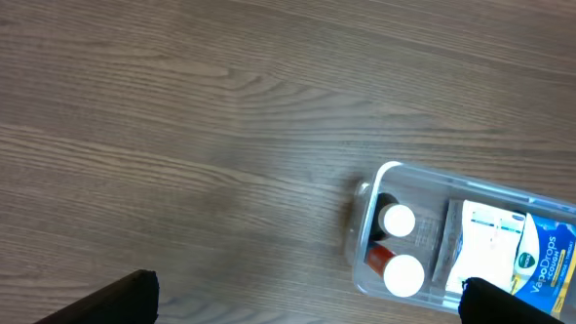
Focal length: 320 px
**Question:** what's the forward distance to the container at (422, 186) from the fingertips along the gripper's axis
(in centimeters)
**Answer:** 29.4 cm more.

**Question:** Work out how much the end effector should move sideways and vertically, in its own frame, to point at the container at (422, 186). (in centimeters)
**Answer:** The alignment correction needed for the container at (422, 186) in the tool frame is 14.8 cm right and 12.1 cm down.

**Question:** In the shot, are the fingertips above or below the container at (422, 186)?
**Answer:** The fingertips appear below the container at (422, 186) in the shot.

